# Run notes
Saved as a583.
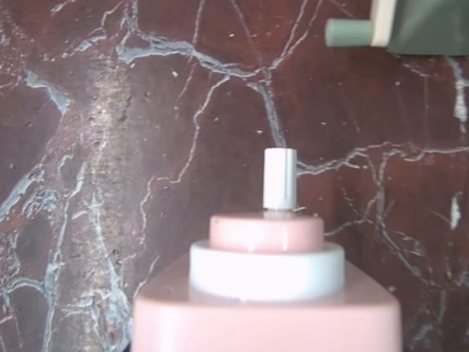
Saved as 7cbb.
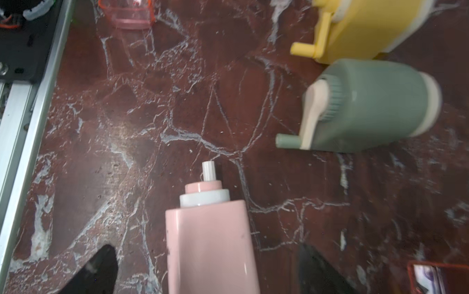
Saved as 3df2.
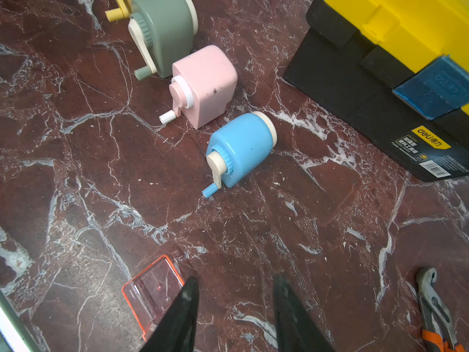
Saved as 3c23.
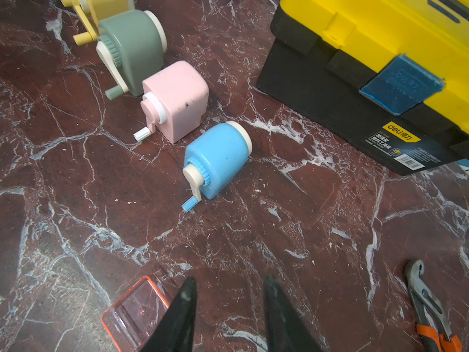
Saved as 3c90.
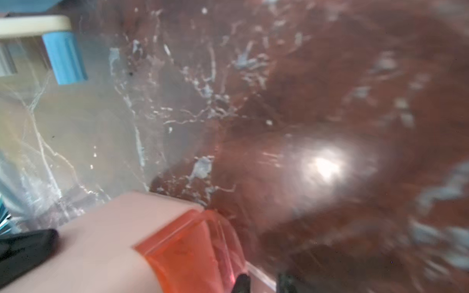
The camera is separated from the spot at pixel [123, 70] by 4.8 inches.
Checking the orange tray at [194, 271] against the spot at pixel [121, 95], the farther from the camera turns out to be the spot at pixel [121, 95].
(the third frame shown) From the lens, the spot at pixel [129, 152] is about 10.3 inches away.
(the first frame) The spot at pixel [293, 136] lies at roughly 7.8 inches from the camera.
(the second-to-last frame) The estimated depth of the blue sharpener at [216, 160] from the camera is 8.2 inches.
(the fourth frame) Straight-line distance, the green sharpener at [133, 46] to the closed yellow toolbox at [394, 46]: 12.0 inches.
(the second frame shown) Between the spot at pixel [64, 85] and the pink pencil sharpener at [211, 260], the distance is 8.9 inches.
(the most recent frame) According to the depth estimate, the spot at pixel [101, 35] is 4.9 inches from the camera.
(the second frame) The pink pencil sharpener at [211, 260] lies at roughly 5.7 inches from the camera.
